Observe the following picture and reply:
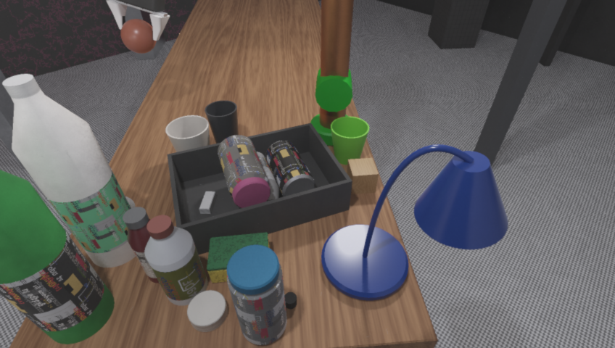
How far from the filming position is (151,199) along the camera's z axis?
2.250 ft

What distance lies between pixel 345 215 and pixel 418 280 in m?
0.789

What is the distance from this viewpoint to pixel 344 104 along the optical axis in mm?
745

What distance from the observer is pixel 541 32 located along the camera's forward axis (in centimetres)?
128.1

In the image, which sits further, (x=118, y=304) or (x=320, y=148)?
(x=320, y=148)

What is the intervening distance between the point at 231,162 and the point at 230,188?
49 mm

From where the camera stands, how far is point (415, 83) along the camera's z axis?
2.445 metres

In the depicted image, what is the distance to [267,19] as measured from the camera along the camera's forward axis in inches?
58.67

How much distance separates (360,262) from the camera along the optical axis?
0.553 m

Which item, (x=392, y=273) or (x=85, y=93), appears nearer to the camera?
(x=392, y=273)

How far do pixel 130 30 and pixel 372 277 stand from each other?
647 mm

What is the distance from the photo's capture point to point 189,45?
1278 millimetres

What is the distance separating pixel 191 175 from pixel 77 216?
0.823 feet

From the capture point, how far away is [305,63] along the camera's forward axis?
1154mm

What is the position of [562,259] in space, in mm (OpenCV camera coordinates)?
(995, 333, 1353)

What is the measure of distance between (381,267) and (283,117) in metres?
0.497

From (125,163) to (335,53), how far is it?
51.5cm

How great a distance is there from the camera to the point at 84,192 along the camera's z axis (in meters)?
0.469

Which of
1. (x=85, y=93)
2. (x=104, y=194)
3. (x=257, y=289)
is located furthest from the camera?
(x=85, y=93)

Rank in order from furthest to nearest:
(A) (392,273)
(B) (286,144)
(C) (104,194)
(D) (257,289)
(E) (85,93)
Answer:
(E) (85,93) → (B) (286,144) → (A) (392,273) → (C) (104,194) → (D) (257,289)

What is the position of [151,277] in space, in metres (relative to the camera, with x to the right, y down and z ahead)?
(-0.241, 0.160, 0.537)

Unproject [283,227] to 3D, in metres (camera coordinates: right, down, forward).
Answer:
(-0.044, 0.096, 0.623)

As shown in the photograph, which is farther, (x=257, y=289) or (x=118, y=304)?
(x=118, y=304)
